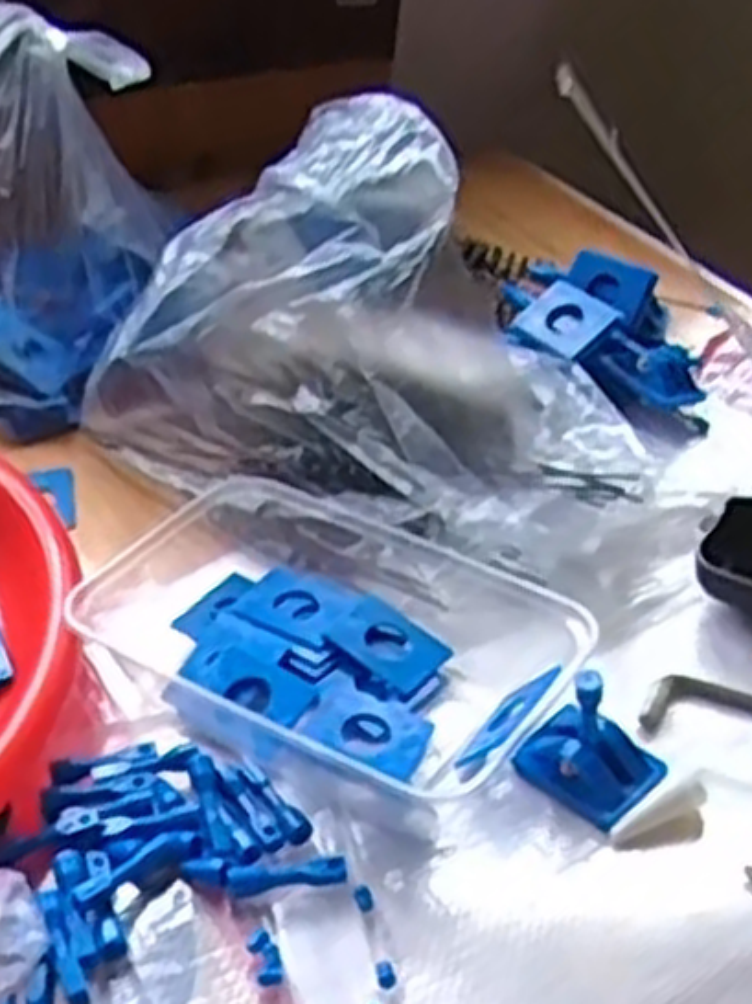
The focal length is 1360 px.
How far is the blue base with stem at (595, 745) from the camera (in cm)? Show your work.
Edges: (548, 718), (646, 795)
Physical span ≈ 4.2 cm
Span in the image = √((646 - 548)² + (795 - 718)²) = 125 px
Depth = focal length · physical span / span in the image = 1360 · 4.2 / 125 = 45.7 cm
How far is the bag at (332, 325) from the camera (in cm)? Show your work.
Edges: (313, 111), (568, 511)
Physical span ≈ 19.7 cm
Span in the image = √((568 - 313)² + (511 - 111)²) = 474 px
Depth = focal length · physical span / span in the image = 1360 · 19.7 / 474 = 56.5 cm
